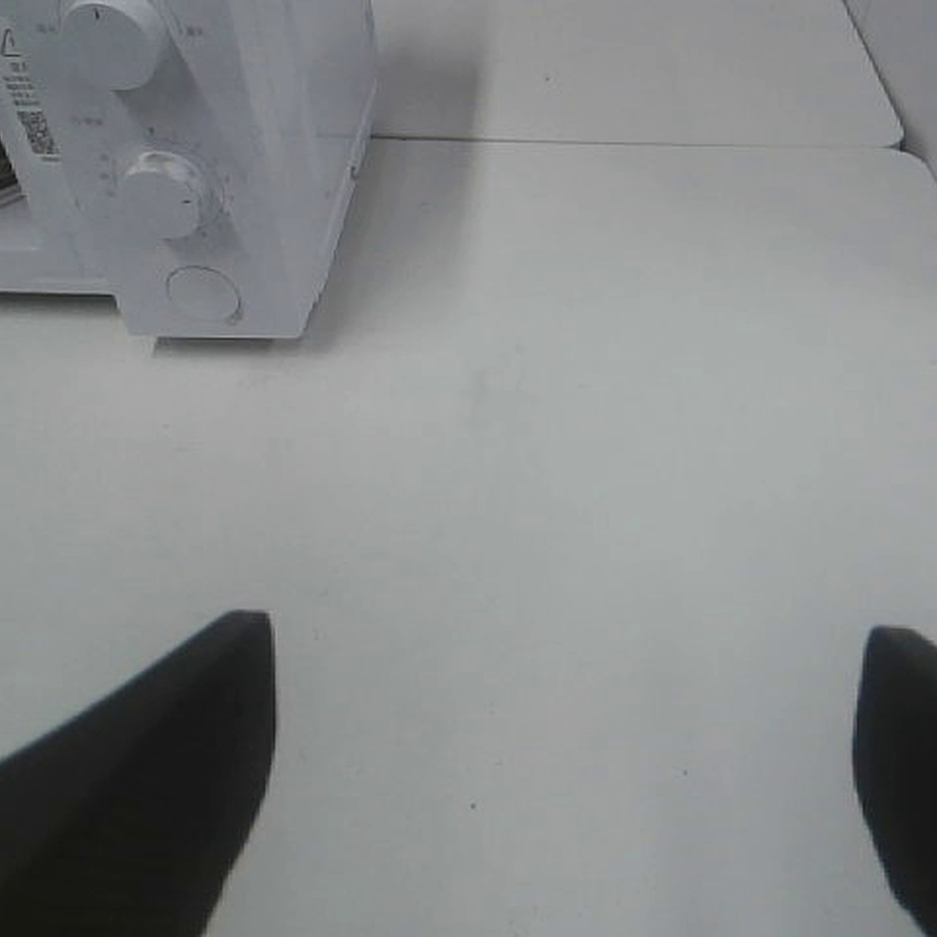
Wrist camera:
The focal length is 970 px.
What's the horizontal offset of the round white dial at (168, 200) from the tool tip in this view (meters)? 0.178 meters to the left
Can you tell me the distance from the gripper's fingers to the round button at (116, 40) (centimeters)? 37.7 centimeters
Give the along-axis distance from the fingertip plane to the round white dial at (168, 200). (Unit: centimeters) 35.6 centimeters
